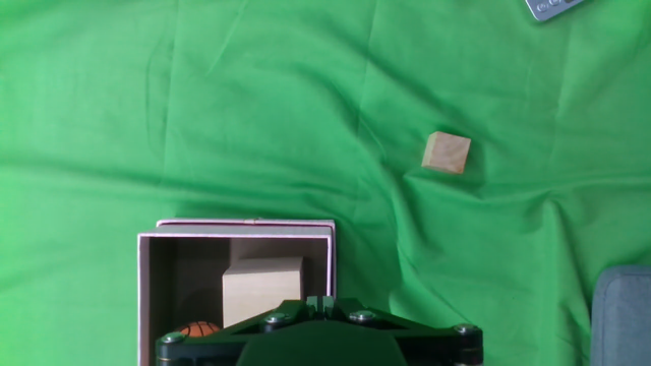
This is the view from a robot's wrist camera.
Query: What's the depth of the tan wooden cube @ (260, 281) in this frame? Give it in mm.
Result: It's roughly 359 mm from the lens.
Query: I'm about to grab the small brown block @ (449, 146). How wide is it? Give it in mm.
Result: I'd say 36 mm.
